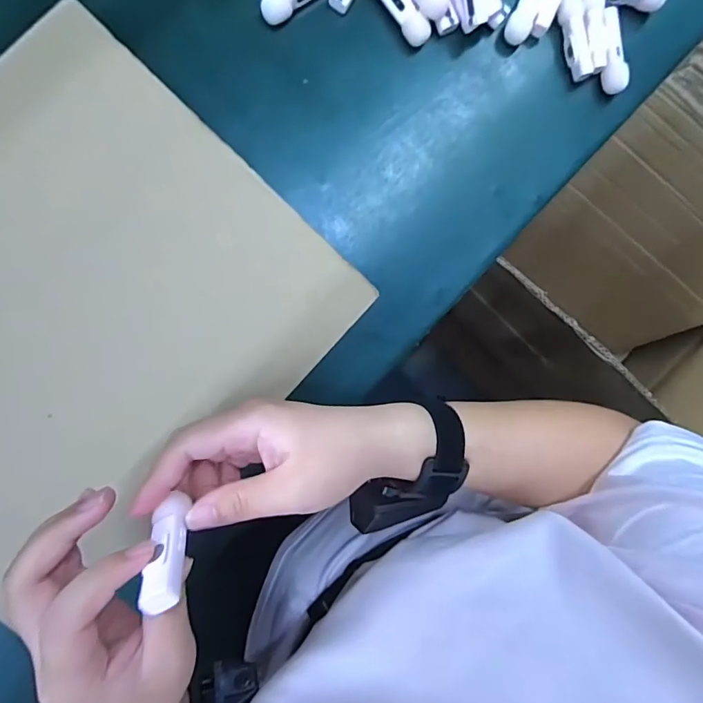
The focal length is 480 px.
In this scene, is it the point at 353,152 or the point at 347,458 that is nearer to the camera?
the point at 347,458

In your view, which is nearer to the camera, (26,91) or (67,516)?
(67,516)

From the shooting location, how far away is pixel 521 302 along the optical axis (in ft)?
1.993

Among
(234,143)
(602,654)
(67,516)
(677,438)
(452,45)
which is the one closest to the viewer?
(602,654)

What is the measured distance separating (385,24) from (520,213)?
0.606ft

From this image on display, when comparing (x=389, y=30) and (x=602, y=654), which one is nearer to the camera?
(x=602, y=654)

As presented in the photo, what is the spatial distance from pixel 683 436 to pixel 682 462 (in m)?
0.031

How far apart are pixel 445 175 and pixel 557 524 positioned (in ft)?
0.898

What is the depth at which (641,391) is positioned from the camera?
1.636 ft

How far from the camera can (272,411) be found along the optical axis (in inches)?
10.27

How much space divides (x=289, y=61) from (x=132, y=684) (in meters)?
0.410

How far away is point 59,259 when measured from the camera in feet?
1.169

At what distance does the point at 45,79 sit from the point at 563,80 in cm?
39.6

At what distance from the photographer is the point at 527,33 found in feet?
1.274

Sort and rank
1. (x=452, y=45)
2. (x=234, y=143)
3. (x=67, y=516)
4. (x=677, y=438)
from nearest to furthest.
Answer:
(x=67, y=516), (x=677, y=438), (x=234, y=143), (x=452, y=45)

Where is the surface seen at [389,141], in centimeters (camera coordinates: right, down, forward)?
(3.0, -17.0, 38.5)

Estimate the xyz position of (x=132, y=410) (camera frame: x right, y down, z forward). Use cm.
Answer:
(-18.5, 5.0, 40.3)

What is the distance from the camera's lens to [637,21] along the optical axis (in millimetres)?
416

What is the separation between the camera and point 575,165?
413 millimetres

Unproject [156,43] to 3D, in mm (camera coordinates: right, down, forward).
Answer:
(-138, -217, 337)

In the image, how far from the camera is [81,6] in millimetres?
325

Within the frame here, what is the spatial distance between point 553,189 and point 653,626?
0.332 metres

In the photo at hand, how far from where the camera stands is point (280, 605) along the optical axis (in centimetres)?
41.8
